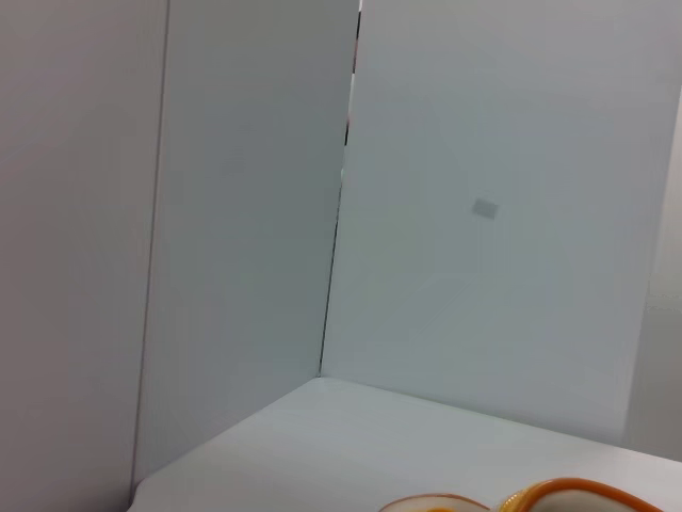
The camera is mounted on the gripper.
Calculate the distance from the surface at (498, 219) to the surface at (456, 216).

5.4 centimeters.

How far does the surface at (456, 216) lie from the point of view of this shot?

86.9 centimeters.

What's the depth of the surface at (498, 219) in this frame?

84.8 centimeters.

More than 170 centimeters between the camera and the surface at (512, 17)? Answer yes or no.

No.

